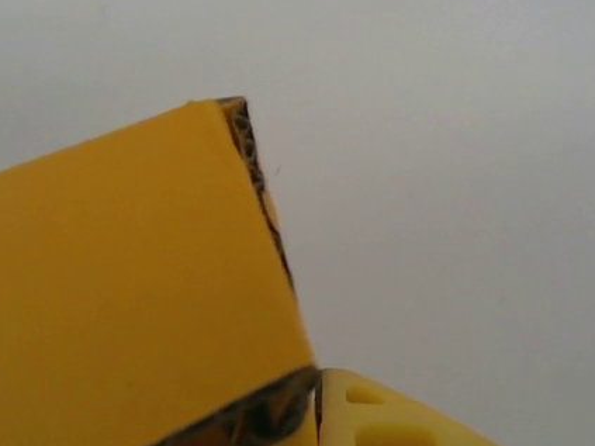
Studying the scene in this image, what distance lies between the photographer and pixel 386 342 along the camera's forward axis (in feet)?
0.61

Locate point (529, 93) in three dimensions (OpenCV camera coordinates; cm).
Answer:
(9.9, -5.5, 23.2)

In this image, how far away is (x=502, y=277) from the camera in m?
0.20

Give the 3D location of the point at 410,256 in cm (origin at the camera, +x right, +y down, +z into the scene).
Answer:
(4.0, 1.2, 19.9)

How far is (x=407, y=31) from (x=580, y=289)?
12.8cm

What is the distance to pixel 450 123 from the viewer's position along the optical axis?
22.3 centimetres

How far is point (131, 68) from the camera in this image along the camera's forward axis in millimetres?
221

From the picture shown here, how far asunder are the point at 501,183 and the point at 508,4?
0.315ft

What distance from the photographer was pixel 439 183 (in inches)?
8.33

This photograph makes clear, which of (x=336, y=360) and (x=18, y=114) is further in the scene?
(x=18, y=114)

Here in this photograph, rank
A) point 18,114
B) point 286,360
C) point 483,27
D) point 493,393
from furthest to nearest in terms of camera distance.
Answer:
point 483,27 → point 18,114 → point 493,393 → point 286,360

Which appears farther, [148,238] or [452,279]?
[452,279]

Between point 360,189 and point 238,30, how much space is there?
8.9 centimetres

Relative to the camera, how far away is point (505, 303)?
19.5cm

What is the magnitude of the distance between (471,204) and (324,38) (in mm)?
95

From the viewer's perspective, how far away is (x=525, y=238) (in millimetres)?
206

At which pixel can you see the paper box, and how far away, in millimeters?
(54, 339), 51 millimeters

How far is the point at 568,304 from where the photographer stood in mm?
197
